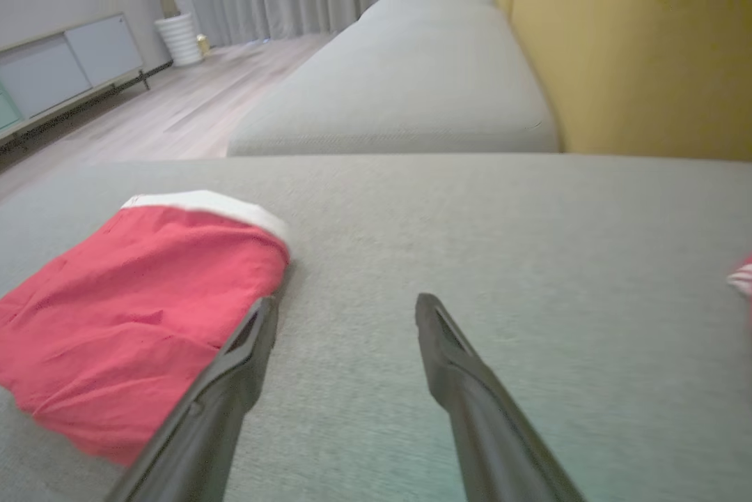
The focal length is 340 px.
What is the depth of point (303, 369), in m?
0.189
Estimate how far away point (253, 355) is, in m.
0.087
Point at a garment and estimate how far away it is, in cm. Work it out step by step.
Position in the image: (98, 340)
Edge pixels: (25, 411), (209, 192)
Apparent span = sqrt((209 - 25)^2 + (411 - 192)^2) = 286 px
True span ≈ 15.4 cm
Depth = focal length * true span / apparent span = 340 * 15.4 / 286 = 18.3 cm
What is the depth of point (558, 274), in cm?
20.8
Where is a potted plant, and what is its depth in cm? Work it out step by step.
Position in the image: (175, 26)
Edge pixels: (160, 36), (193, 27)
Apparent span = sqrt((193 - 160)^2 + (36 - 27)^2) = 34 px
True span ≈ 28.9 cm
Depth = focal length * true span / apparent span = 340 * 28.9 / 34 = 289.0 cm
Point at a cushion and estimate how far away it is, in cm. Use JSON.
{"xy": [420, 84], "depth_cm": 57.3}
